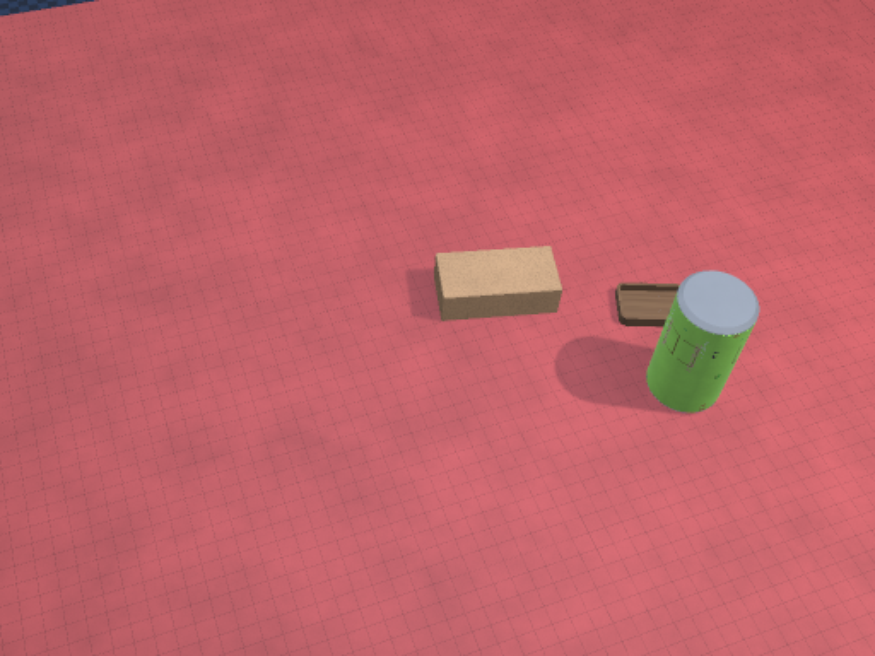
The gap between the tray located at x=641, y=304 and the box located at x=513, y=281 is 5.8 cm.
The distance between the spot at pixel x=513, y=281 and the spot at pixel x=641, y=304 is 12.9 cm.
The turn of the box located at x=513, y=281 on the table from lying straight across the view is 8 degrees.
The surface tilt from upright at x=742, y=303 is 90 degrees.
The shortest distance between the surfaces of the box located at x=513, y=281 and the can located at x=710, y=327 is 9.9 cm.
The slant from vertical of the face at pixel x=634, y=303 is 90 degrees.
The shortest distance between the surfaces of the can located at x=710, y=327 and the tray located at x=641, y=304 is 3.1 cm.
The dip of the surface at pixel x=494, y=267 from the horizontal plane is 0 degrees.
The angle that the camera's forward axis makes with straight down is 37 degrees.
